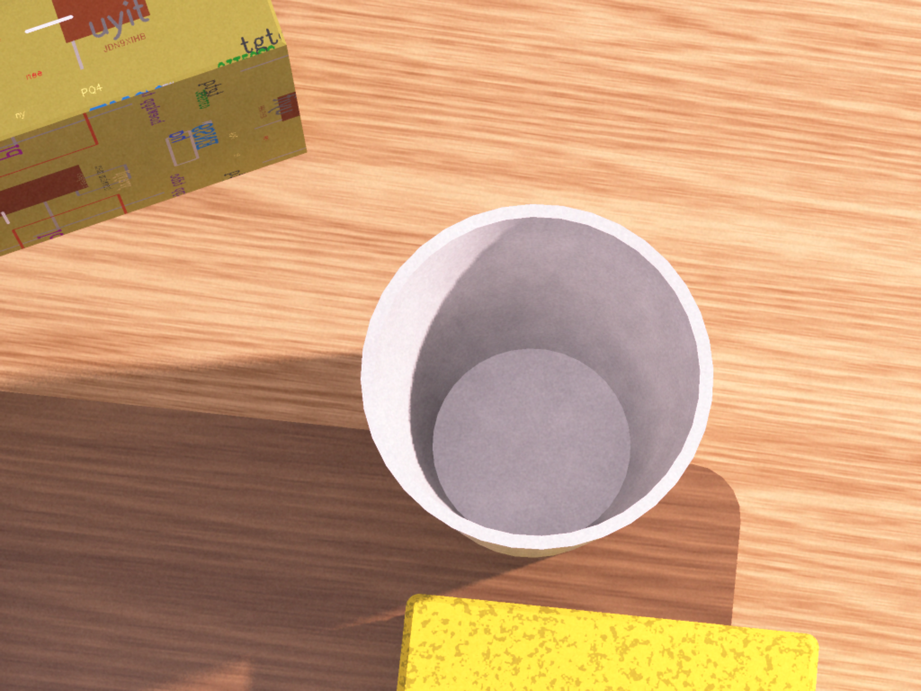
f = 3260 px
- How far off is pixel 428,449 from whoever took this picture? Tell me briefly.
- 82.0 cm, roughly.
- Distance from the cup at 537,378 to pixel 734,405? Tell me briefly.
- It's about 5.1 cm.
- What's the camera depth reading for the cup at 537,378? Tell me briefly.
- 83.1 cm.
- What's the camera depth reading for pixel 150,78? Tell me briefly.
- I'd say 75.7 cm.
